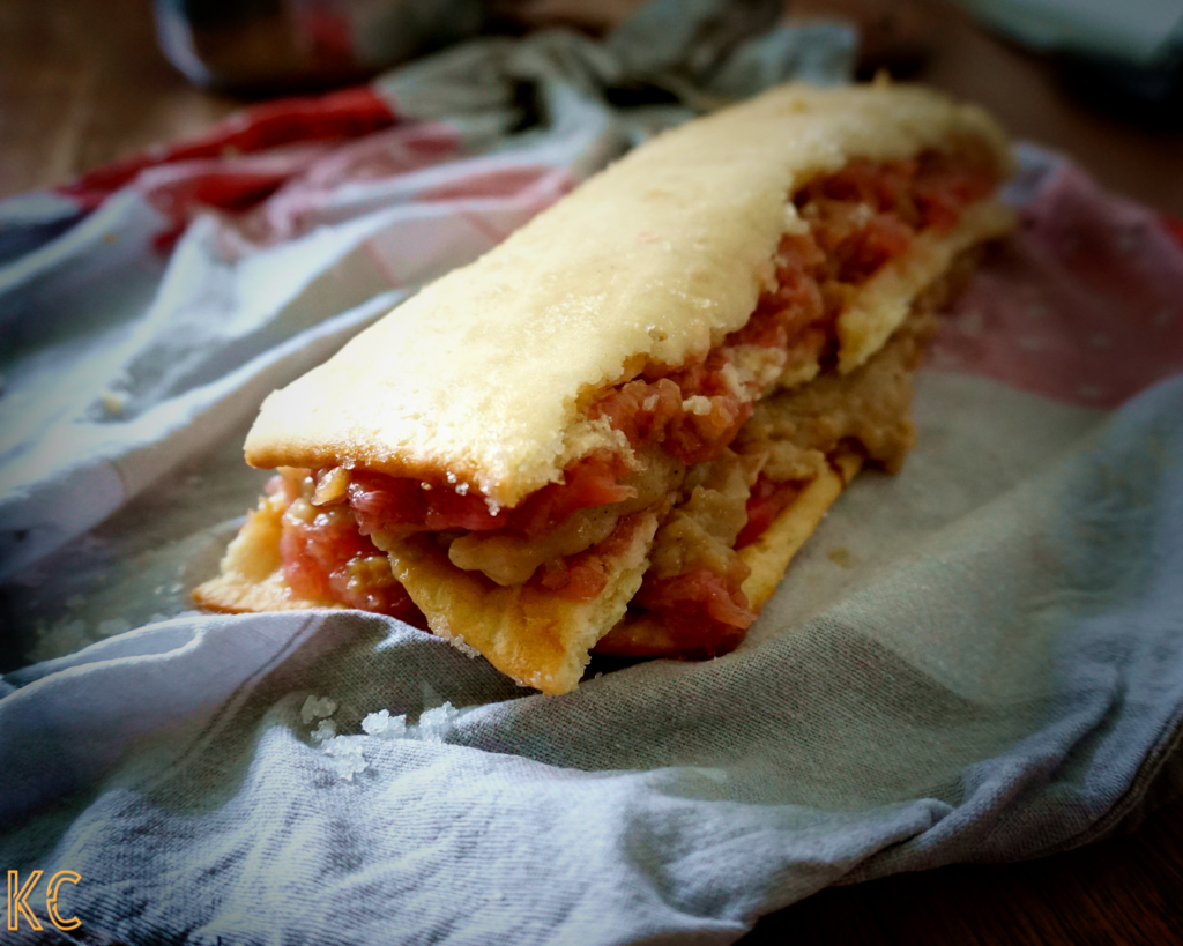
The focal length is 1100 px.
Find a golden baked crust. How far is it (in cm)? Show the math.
Pixel: (601, 297)
Edge pixels: (252, 462), (974, 107)
Span in the image = sqrt((974 - 252)**2 + (462 - 107)**2) = 805 px
Actual span ~ 14.6 cm
Depth = focal length * actual span / span in the image = 1100 * 14.6 / 805 = 20.0 cm
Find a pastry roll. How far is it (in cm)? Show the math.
Pixel: (633, 392)
Edge pixels: (231, 610), (1005, 143)
Span in the image = sqrt((1005 - 231)**2 + (610 - 143)**2) = 904 px
Actual span ~ 16.4 cm
Depth = focal length * actual span / span in the image = 1100 * 16.4 / 904 = 20.0 cm
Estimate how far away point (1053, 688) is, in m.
0.19
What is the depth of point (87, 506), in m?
0.22
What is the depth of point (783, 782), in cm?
17.6
